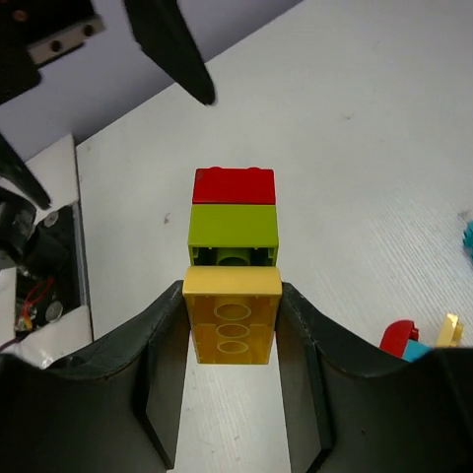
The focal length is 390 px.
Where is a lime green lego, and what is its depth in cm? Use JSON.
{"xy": [245, 229], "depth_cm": 13.8}
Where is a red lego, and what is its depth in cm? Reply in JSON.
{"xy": [217, 184], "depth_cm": 15.0}
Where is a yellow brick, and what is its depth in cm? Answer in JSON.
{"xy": [232, 301], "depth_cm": 12.8}
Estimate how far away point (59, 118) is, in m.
0.738
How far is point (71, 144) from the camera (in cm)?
74.0
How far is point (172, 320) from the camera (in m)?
0.107
